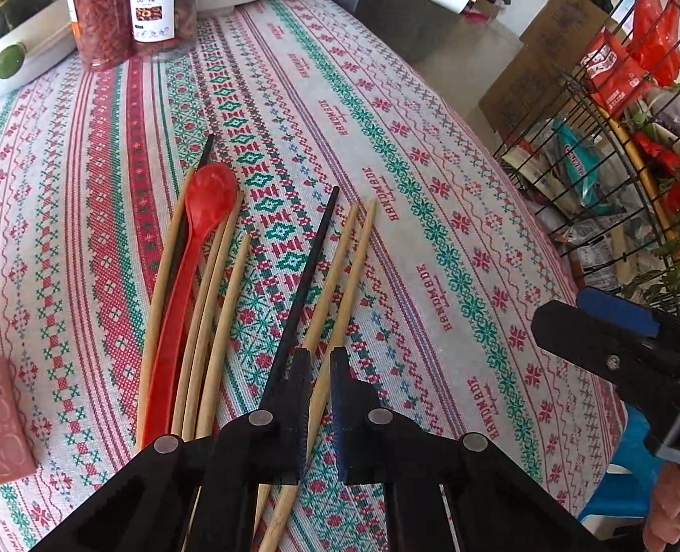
<question>Depth of pixel (68,215) from the viewer? A rough figure will do.</question>
<answer>12 centimetres</answer>
<question>Checking: how far is pixel (448,406) from my camera right now? A rough figure will do.</question>
<answer>15 centimetres</answer>
<question>Camera distance of pixel (124,194)? A rough figure will do.</question>
<answer>14 centimetres</answer>
<question>i need the depth for pixel (238,446)
A rough figure will do.</question>
<answer>6 centimetres</answer>
<question>I want to know how far pixel (536,349) is from the camera. A rough figure will do.</question>
<answer>17 centimetres</answer>
<question>How much distance lies between pixel (406,21) and pixel (536,349), point to point? A rough figure will do.</question>
<answer>74 centimetres</answer>
<question>Range to pixel (406,21)? A rough figure will do.</question>
<answer>53 centimetres</answer>
<question>Is pixel (267,509) more than 20 centimetres from where the picture was taken? (yes/no)</question>
<answer>no</answer>
